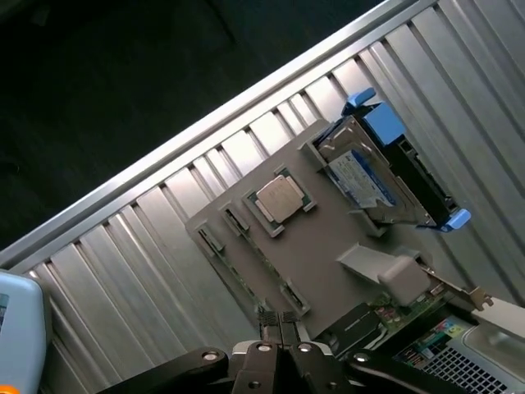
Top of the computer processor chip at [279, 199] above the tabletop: 25 mm
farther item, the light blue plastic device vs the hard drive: the light blue plastic device
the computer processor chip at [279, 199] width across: 49 mm
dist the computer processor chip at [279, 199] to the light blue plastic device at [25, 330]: 298 mm
